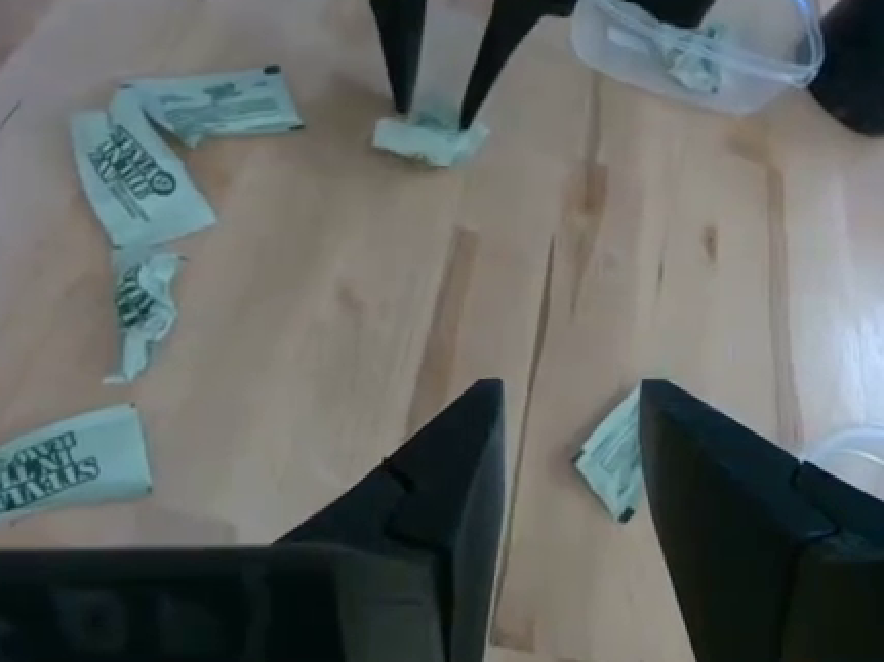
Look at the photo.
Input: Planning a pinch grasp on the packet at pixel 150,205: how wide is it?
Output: ~32 mm
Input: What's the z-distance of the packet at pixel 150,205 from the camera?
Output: ~237 mm
